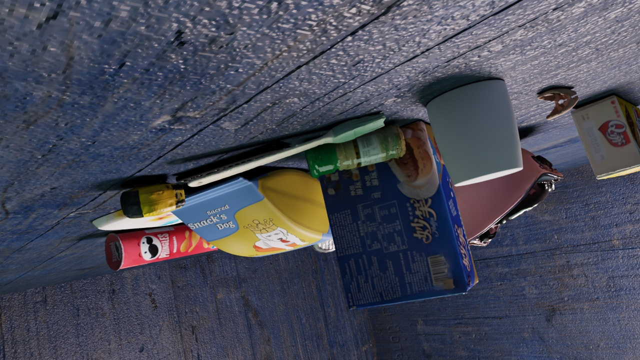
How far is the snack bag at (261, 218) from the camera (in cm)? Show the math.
Edge pixels: (174, 214), (320, 184)
True size across the line of sight ≈ 21.4 cm
Size in pixels = √((320 − 174)² + (214 − 184)²) = 149 px
Focal length ≈ 460 px
Depth = focal length × true size / size in pixels = 460 × 21.4 / 149 = 66.1 cm
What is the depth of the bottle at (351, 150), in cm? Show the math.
Edge pixels: (307, 164), (404, 138)
True size across the line of sight ≈ 11.4 cm
Size in pixels = √((404 − 307)² + (164 − 138)²) = 100 px
Depth = focal length × true size / size in pixels = 460 × 11.4 / 100 = 52.4 cm
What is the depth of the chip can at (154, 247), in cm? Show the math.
Edge pixels: (109, 267), (215, 246)
True size across the line of sight ≈ 22.4 cm
Size in pixels = √((215 − 109)² + (267 − 246)²) = 108 px
Depth = focal length × true size / size in pixels = 460 × 22.4 / 108 = 95.4 cm
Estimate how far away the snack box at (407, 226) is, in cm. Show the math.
Edge pixels: (406, 125), (448, 295)
True size across the line of sight ≈ 22.3 cm
Size in pixels = √((448 − 406)² + (295 − 125)²) = 175 px
Depth = focal length × true size / size in pixels = 460 × 22.3 / 175 = 58.6 cm
